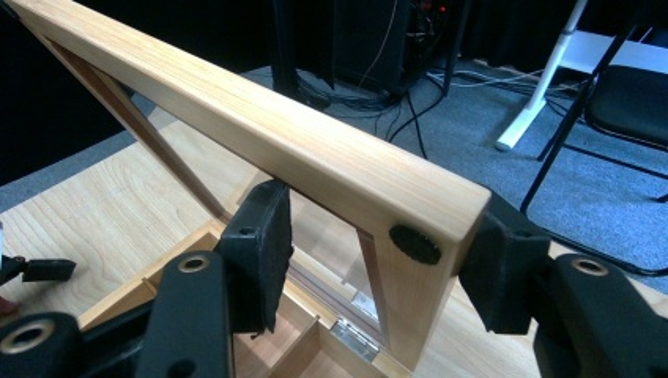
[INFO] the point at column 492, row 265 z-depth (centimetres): 7.5
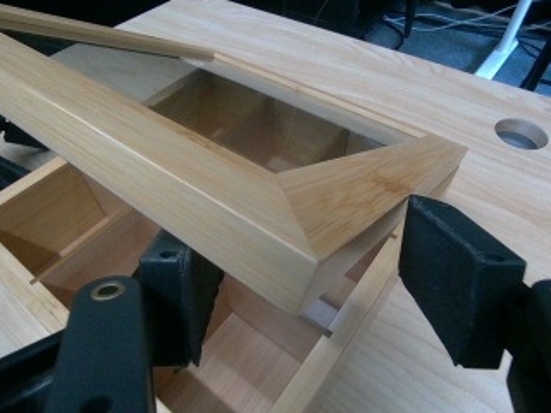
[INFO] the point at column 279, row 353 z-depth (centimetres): 23.7
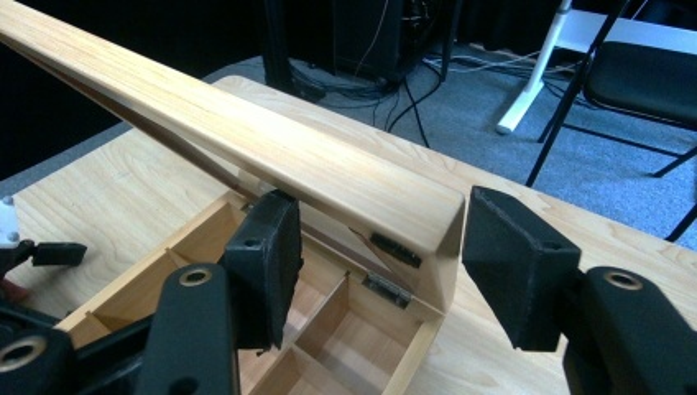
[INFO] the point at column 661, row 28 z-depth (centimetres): 129.5
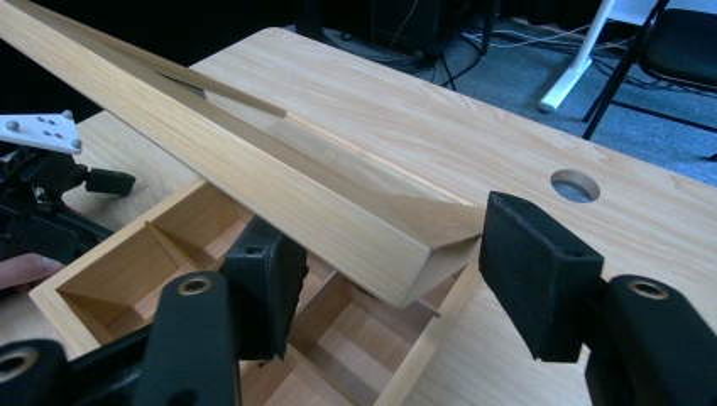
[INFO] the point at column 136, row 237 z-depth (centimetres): 27.1
